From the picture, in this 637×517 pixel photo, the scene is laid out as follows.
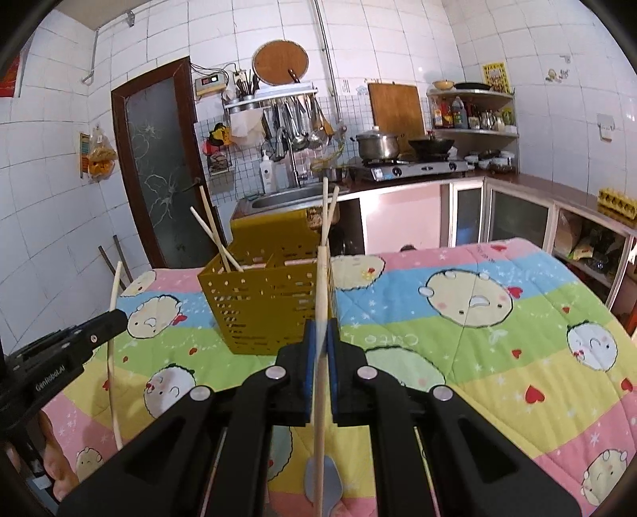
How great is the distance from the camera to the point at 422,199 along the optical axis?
127.1 cm

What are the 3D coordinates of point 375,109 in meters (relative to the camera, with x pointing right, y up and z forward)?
(0.392, 1.067, 1.454)

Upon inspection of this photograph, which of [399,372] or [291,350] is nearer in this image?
[291,350]

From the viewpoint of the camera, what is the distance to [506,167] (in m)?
1.290

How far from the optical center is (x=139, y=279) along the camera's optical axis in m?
0.558

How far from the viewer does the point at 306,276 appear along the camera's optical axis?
0.810 ft

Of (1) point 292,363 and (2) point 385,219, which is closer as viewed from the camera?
(1) point 292,363

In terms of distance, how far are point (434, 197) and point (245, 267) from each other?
4.210 feet

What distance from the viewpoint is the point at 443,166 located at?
4.041 feet

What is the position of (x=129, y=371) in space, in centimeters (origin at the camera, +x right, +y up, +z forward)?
(-30.3, -17.6, 27.3)

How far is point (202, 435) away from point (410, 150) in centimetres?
176.2

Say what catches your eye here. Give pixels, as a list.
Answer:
- grey-blue spoon (329, 481)

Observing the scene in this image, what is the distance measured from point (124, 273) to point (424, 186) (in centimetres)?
208.8

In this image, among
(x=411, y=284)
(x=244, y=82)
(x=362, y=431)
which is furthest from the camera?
(x=244, y=82)

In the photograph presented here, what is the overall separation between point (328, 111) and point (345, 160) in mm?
356

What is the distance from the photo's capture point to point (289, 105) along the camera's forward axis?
4.287ft

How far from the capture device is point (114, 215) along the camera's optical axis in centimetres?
130.0

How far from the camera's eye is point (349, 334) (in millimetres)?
314
